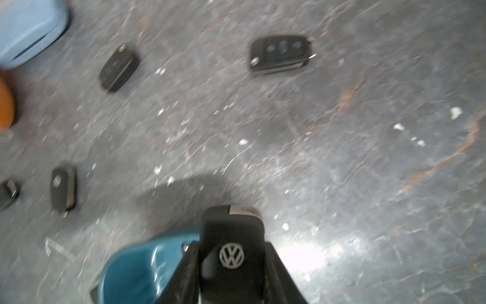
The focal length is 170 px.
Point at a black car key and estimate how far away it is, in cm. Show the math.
Position in the image: (277, 53)
Edge pixels: (249, 57), (313, 49)
Span in the image = sqrt((313 - 249)^2 + (57 - 49)^2) = 64 px
True span: about 6.8 cm
Depth = focal length * true span / span in the image = 170 * 6.8 / 64 = 18.1 cm
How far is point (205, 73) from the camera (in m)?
0.221
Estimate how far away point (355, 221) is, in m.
0.183
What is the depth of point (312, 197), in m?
0.192
